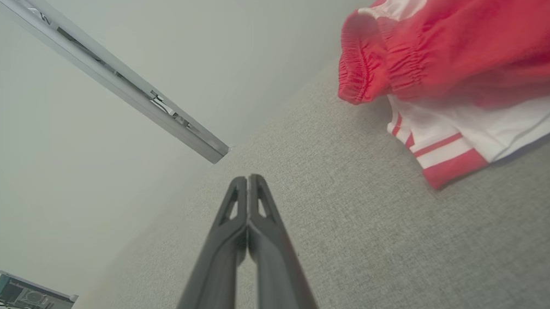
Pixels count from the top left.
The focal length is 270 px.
Work out how far the point at [267, 40] is from the point at [85, 37]. Measure in millimeters.
Answer: 427
Given 1100 mm, is the point at [249, 21] nearer the camera than that? Answer yes or no.
Answer: yes
Of the two, the point at [187, 50] and the point at [409, 86], which one is farther back?
Answer: point at [187, 50]
How much extra distance from the camera does the point at [267, 40] have compared with the point at [322, 271], in millimeters?
Answer: 442
What's the camera depth reading for the point at [85, 37], in millimeters?
Answer: 581
